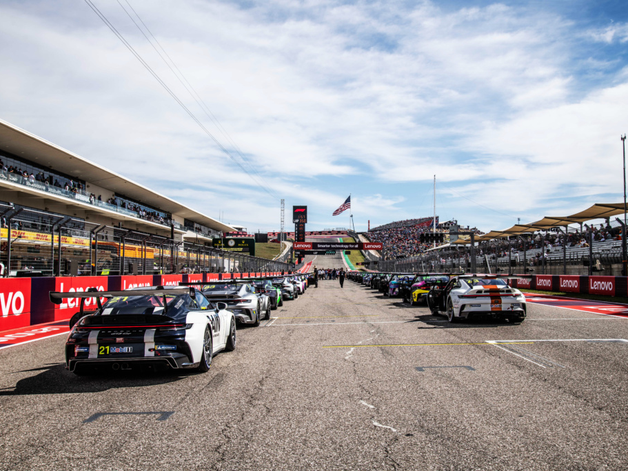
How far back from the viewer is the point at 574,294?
22255 mm

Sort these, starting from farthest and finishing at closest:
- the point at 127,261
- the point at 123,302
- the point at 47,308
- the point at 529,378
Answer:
the point at 127,261 → the point at 47,308 → the point at 123,302 → the point at 529,378

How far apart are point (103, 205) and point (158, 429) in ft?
162

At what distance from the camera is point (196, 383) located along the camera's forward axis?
6313 millimetres

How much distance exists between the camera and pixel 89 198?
47.6m

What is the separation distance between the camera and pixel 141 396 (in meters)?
5.72

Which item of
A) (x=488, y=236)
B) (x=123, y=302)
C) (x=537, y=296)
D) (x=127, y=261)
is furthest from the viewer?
(x=488, y=236)

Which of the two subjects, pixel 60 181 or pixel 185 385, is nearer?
pixel 185 385

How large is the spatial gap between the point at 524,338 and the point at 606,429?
5519mm

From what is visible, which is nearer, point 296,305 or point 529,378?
point 529,378

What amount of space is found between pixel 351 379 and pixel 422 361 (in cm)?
156

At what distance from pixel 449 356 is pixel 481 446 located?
394 cm

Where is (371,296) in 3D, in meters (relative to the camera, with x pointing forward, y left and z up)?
(26.31, -2.92, -3.13)

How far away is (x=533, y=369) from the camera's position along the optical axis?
6661mm

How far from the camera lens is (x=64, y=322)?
13.6 metres

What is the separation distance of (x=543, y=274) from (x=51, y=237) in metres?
22.4

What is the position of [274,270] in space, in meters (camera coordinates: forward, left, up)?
(64.34, 4.85, -4.37)

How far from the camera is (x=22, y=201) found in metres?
39.9

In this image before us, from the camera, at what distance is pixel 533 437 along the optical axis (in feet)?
13.3

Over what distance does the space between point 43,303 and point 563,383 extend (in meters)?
12.1

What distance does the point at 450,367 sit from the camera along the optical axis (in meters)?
6.91

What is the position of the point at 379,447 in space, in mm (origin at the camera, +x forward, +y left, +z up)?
(3927, -500, -1612)
